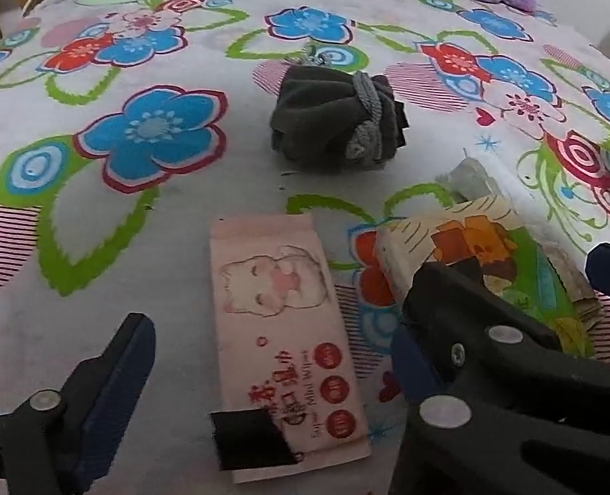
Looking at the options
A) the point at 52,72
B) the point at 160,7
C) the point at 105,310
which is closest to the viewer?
the point at 105,310

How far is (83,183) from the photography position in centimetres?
17.1

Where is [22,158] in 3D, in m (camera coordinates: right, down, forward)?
(-0.153, -0.046, 0.180)

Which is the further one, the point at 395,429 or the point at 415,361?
the point at 395,429

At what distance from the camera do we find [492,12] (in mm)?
389

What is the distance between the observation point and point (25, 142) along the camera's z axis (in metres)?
0.188

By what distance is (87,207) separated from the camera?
0.533 feet

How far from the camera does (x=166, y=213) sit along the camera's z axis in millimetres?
163

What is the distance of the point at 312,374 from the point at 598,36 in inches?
36.17

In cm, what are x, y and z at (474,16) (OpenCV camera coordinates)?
(19.0, -24.3, 36.4)

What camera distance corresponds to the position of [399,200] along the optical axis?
177 mm

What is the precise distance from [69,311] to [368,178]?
0.454 ft

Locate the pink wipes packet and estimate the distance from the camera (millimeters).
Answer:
(287, 340), 122 millimeters

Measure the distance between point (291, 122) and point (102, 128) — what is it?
111 millimetres

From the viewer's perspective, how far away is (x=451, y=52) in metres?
0.288

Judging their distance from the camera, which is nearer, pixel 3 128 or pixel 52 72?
pixel 3 128

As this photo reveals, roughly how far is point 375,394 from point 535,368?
2.77 inches

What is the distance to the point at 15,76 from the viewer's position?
24.1cm
